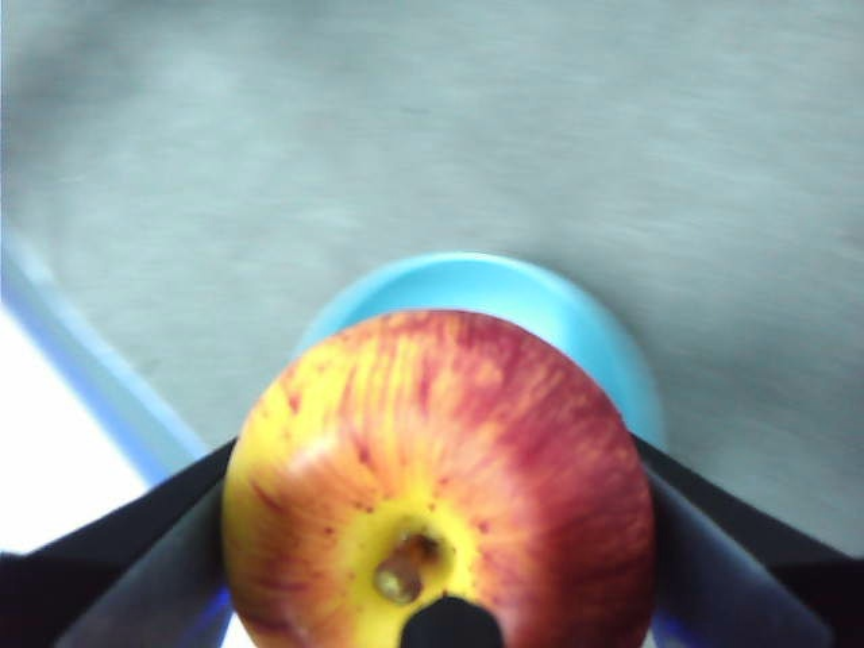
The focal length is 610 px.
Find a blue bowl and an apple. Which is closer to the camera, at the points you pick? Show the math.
Blue bowl: pixel (515, 290), depth ≈ 24.5 cm
Apple: pixel (434, 458), depth ≈ 8.4 cm
Depths: 8.4 < 24.5
Answer: apple
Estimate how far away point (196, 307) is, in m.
0.29
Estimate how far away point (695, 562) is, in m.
0.10
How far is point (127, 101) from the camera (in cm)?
31.5
